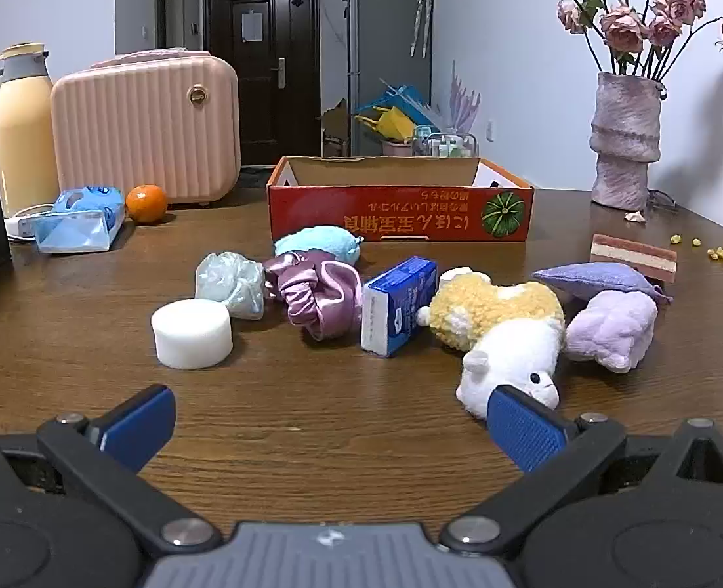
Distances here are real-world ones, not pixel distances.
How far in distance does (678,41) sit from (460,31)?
1.812 meters

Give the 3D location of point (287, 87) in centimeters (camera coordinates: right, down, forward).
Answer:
(-73.6, -209.3, 464.6)

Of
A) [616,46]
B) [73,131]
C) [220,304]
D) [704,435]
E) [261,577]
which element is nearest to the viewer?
[261,577]

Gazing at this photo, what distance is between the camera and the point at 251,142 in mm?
4846

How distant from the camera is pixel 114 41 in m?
2.360

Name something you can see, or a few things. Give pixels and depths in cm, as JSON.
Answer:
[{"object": "wooden dining table", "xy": [335, 433], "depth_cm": 28.5}, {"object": "fridge", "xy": [388, 47], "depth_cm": 297.6}]

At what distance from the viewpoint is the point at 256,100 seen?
183.50 inches

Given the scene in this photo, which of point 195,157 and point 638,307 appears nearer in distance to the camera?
point 638,307

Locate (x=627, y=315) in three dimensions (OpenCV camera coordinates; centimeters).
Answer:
(18.7, 1.7, 31.0)

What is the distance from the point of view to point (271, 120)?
15.655ft

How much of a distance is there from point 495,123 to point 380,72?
4.430 feet

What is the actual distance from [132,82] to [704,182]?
3.438 ft

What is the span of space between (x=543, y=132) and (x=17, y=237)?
5.141ft

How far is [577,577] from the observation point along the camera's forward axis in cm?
4.9

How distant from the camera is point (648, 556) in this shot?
5.0 centimetres

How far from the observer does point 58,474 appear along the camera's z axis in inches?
3.11

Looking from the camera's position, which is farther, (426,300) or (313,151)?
(313,151)

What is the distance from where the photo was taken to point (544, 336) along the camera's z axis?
0.299 meters
